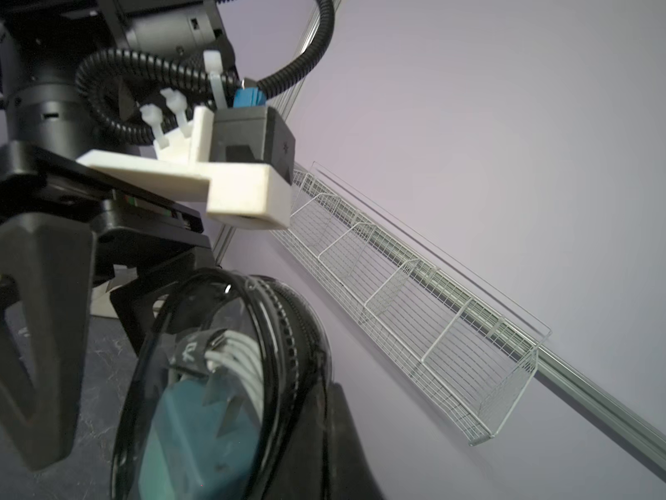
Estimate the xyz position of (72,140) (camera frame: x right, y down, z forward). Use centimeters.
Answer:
(-12.0, -4.7, 12.2)

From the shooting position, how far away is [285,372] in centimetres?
8.4

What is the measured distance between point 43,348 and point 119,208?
49 millimetres

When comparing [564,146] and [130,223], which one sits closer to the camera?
[130,223]

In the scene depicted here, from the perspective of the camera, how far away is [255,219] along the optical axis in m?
0.103

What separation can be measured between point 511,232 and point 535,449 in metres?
0.307

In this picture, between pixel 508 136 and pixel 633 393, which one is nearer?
pixel 633 393

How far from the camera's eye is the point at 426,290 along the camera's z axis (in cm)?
54.1

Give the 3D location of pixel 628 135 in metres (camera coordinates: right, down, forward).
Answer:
(0.405, -0.147, 0.398)

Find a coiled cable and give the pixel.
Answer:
(235, 358)

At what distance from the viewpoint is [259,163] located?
0.098m

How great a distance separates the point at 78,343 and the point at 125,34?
0.126m

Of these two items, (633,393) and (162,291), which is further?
(633,393)

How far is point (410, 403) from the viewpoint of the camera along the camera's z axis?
1.800 ft

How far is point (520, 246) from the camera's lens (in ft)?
1.501

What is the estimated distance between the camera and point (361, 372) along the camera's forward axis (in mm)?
612

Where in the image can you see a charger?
(187, 433)

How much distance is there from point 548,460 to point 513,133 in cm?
46.8

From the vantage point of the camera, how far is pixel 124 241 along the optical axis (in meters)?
0.110
